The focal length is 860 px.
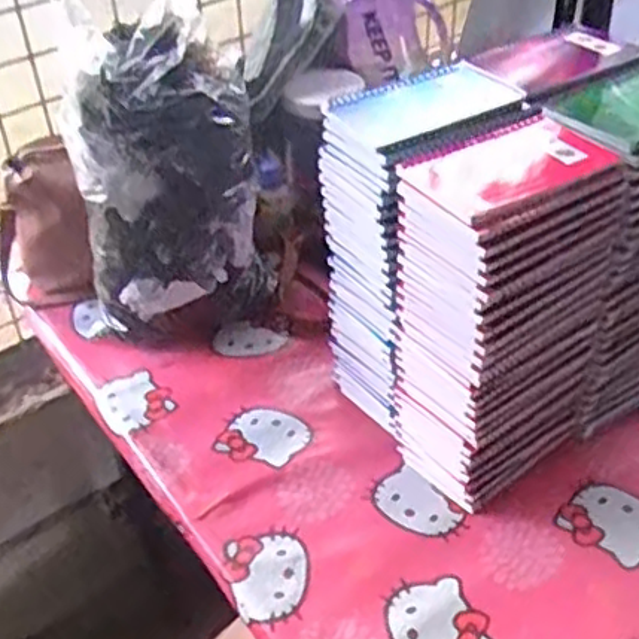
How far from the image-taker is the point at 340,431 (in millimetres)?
794

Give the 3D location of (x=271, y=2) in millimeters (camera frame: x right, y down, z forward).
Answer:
(-59, -393, 1099)

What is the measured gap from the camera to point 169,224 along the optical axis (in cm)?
84.1

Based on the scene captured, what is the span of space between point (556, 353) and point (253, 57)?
0.602 meters

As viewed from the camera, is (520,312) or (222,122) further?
(222,122)

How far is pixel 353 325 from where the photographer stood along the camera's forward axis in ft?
2.540

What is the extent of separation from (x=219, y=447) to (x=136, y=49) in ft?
1.143

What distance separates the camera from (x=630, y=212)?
628 millimetres

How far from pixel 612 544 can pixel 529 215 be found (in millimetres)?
288

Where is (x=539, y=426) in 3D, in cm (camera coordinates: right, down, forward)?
(18.5, 9.0, 72.2)

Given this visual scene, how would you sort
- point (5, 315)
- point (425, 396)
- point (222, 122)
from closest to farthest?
point (425, 396) < point (222, 122) < point (5, 315)

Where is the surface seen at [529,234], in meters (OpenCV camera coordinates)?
(0.138, -0.055, 0.572)

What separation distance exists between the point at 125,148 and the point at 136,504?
27.47 inches

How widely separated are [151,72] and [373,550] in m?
0.443

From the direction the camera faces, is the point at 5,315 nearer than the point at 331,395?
No

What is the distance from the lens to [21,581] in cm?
124.9

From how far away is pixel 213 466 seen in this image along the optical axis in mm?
769

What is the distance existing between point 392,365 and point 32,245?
486 millimetres

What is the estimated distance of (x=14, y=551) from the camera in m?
1.210

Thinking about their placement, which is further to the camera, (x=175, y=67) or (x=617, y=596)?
(x=175, y=67)

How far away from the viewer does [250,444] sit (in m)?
0.784

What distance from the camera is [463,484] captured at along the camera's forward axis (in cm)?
70.7

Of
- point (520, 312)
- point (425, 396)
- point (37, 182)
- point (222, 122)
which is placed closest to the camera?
point (520, 312)
